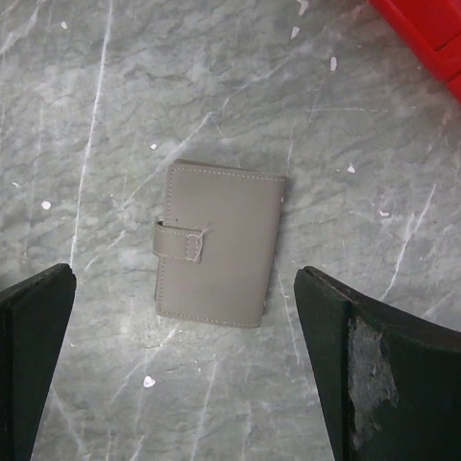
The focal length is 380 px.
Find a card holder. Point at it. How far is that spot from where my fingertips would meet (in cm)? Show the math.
Where the fingertips would meet: at (190, 270), depth ≈ 14.9 cm
Card holder: at (215, 235), depth ≈ 24.4 cm
Ahead = object depth − fingertip depth = 24.4 − 14.9 = 9.5 cm
Right of the fingertips ≈ 1.4 cm
Down from the fingertips ≈ -1.2 cm
Total distance = √(ahead² + right² + down²) = √(9.5² + 1.4² + (-1.2)²) = 9.7 cm
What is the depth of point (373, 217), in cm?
24.6
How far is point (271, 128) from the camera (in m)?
0.251
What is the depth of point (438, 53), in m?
0.195
